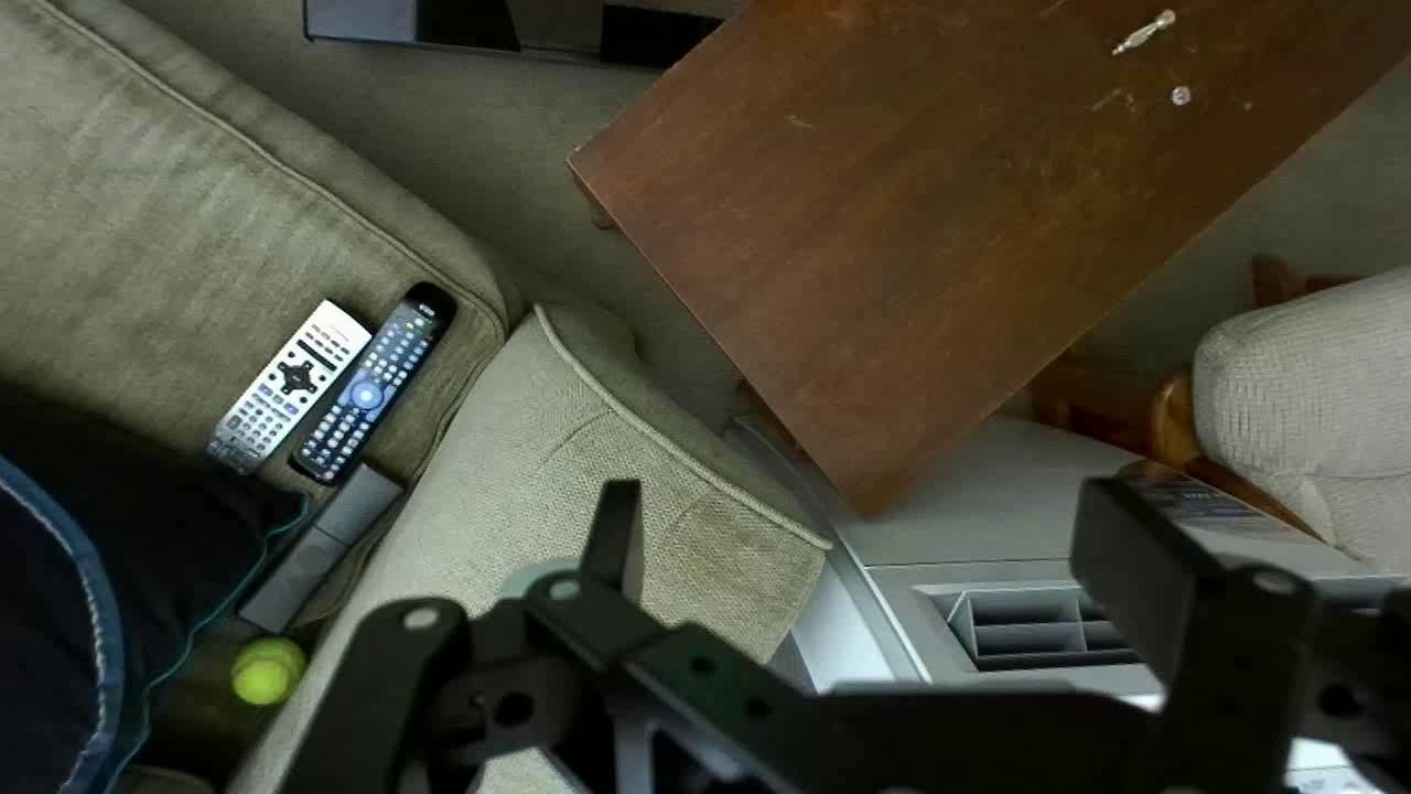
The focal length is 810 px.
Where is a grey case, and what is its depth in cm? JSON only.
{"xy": [314, 557], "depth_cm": 77.6}
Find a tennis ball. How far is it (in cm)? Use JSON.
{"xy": [269, 671], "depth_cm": 75.5}
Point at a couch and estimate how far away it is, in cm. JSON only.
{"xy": [164, 221], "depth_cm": 71.1}
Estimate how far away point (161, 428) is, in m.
0.738
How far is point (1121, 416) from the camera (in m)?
1.123
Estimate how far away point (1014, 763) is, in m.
0.085
